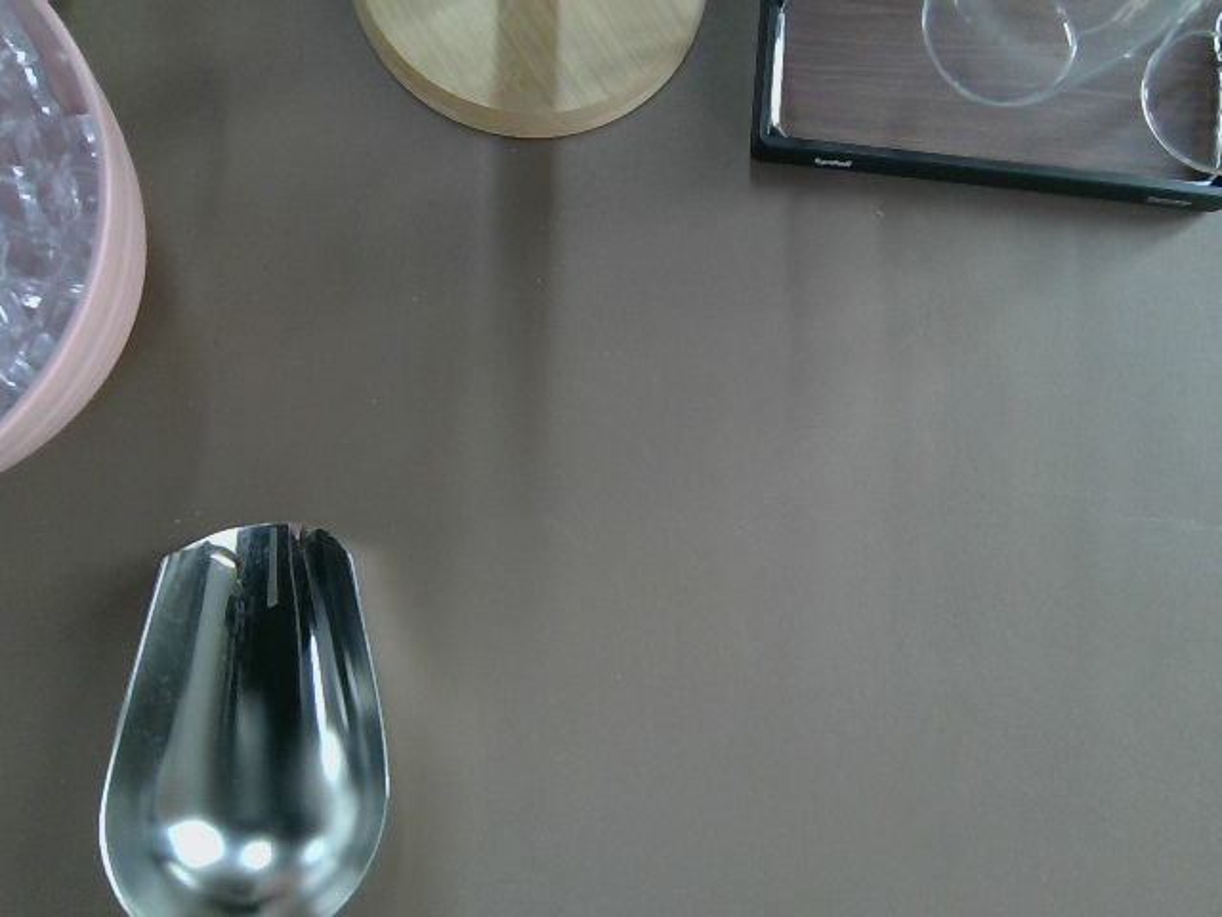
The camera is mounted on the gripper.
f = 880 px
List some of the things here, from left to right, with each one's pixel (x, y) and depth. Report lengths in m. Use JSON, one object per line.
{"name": "pink bowl", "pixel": [88, 348], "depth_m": 0.267}
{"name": "metal scoop", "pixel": [247, 774], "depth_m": 0.310}
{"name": "round wooden board", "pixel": [506, 67], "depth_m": 0.355}
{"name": "black tray", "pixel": [842, 85], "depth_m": 0.368}

